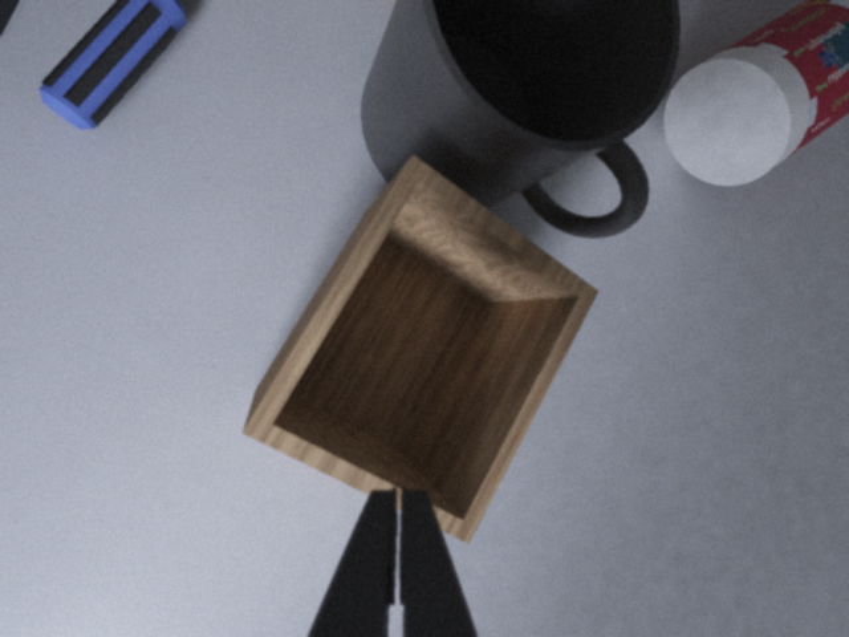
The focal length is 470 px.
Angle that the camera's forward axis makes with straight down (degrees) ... 17
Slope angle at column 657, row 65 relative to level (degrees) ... 90
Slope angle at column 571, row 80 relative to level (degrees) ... 90
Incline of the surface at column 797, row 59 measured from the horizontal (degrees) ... 21
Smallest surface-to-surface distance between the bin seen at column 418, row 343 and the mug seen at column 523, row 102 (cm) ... 1.6
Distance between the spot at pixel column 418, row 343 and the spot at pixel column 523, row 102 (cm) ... 13.6
